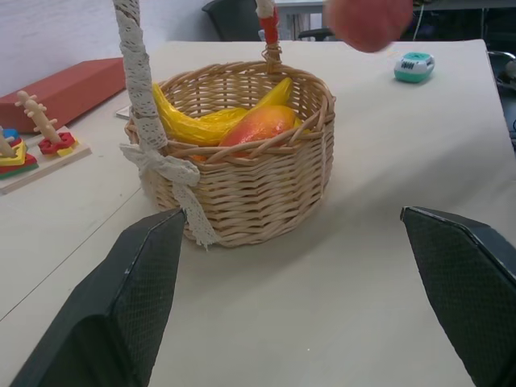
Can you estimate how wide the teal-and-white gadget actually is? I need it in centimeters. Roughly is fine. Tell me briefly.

Roughly 6 centimetres.

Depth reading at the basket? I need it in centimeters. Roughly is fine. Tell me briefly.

Its depth is about 22 centimetres.

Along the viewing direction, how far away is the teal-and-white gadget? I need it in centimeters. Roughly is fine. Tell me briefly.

The teal-and-white gadget sits about 49 centimetres away.

